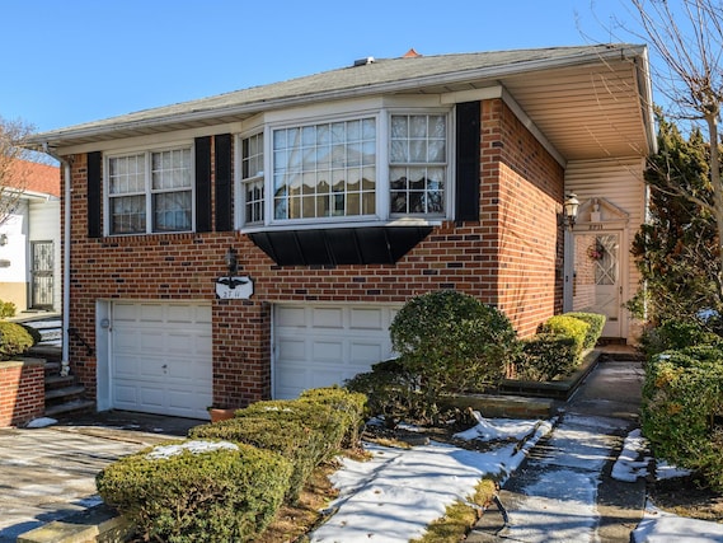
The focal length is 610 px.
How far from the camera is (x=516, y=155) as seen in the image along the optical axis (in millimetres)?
8768

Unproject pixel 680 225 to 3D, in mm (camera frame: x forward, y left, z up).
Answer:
(11419, -5845, 840)

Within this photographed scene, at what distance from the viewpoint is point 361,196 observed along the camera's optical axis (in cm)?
840

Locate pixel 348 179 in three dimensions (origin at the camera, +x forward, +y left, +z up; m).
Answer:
(8.47, 0.18, 1.26)

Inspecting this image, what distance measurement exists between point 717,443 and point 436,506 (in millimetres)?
2153

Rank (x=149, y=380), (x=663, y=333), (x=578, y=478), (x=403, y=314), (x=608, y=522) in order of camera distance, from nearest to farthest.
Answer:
(x=608, y=522), (x=578, y=478), (x=403, y=314), (x=663, y=333), (x=149, y=380)

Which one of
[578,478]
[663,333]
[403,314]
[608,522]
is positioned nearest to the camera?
[608,522]

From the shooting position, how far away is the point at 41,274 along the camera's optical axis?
20853mm

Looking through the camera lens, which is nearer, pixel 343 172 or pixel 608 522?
pixel 608 522

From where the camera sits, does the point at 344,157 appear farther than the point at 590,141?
No

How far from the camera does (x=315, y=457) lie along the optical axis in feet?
16.0

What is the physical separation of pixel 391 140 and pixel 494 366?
11.1 ft

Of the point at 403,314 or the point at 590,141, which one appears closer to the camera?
the point at 403,314

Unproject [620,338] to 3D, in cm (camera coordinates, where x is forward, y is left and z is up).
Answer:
(1319, -550, -143)

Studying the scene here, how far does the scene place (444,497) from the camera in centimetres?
467

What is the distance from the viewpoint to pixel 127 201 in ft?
34.7

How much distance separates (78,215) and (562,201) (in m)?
9.38

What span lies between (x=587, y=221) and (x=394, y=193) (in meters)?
6.46

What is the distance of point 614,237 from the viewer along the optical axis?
13172 mm

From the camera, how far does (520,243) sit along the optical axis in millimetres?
8983

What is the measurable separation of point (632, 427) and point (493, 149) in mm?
3686

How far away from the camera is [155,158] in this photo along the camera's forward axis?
10351 mm

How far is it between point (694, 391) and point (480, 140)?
424 centimetres
